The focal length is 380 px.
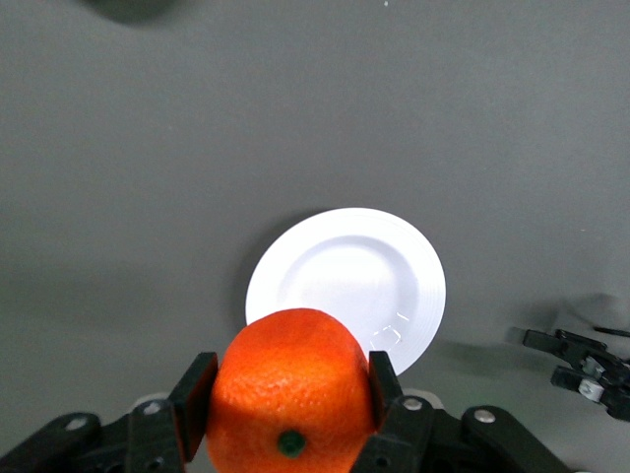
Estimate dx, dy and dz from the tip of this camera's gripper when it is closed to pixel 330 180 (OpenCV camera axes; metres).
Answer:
(0.023, -0.126, 0.243)

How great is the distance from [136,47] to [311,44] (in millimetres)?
162

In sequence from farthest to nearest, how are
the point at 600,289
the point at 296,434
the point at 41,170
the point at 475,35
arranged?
the point at 600,289
the point at 475,35
the point at 41,170
the point at 296,434

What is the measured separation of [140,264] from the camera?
1.317 ft

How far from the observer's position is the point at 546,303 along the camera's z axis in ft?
1.628

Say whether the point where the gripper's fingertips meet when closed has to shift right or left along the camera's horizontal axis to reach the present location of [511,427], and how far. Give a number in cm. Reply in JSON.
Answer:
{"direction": "right", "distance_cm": 6.1}

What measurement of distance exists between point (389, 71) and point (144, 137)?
25.2 centimetres

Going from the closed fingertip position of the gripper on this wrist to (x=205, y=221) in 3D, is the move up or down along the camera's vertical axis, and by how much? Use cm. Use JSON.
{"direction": "up", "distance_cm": 8.3}

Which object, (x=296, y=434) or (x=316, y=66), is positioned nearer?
(x=296, y=434)

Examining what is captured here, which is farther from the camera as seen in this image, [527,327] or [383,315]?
[527,327]

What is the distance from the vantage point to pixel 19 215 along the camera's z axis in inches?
14.56

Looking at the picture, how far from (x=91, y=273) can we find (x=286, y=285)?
20.5 centimetres

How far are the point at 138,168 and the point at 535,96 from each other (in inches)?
16.79

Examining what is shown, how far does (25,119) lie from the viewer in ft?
1.141

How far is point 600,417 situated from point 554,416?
0.080 metres

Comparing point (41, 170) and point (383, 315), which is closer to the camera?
point (41, 170)

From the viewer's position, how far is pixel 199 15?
34.5 centimetres

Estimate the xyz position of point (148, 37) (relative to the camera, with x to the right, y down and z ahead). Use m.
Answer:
(-0.155, -0.184, 0.344)

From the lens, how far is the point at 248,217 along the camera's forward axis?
40.5 centimetres

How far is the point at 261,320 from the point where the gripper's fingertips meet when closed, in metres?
0.031

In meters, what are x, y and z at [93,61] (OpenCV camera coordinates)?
(-0.204, -0.162, 0.343)

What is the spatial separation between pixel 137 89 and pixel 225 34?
0.097 m

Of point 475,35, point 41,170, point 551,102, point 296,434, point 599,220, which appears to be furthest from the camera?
point 599,220

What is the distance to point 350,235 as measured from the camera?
40.2cm

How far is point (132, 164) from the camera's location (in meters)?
0.372

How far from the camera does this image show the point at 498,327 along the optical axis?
49.6 centimetres

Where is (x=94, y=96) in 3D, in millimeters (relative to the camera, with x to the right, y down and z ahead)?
(-207, -134, 351)
